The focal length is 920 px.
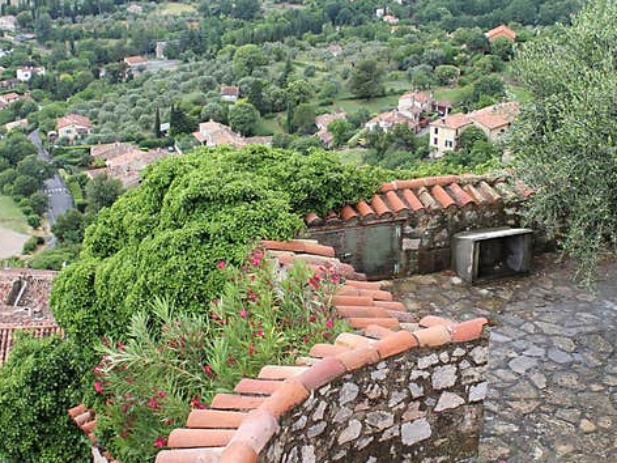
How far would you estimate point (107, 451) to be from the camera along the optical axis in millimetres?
6856

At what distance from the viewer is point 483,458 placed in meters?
5.96

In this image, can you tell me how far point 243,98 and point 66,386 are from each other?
7119 cm

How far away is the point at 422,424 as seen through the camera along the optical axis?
541 centimetres

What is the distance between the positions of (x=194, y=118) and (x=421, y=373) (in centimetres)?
7291

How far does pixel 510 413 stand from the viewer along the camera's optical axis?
6605mm

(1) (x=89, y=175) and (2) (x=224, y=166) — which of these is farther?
(1) (x=89, y=175)

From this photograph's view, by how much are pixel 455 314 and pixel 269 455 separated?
13.3 ft

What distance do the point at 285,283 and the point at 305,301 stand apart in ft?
0.73

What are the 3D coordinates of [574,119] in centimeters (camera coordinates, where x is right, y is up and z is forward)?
(212, 89, 715)

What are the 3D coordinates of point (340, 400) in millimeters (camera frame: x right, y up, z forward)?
(172, -899, 4864)

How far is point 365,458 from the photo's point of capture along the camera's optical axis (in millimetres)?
5154

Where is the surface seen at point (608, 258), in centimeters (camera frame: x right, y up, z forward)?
(306, -27, 915)

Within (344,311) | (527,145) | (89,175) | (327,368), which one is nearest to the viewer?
(327,368)

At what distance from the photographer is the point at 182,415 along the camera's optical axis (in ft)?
18.3

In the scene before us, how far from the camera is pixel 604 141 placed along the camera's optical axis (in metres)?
6.90

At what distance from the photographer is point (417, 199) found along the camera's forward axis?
28.8 ft

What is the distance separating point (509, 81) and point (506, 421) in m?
4.15

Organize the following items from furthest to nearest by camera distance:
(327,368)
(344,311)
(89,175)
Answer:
(89,175), (344,311), (327,368)

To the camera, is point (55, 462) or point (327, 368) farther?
point (55, 462)

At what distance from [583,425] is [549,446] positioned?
0.41 metres

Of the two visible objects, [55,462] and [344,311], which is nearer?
[344,311]

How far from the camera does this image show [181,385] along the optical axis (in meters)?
5.76
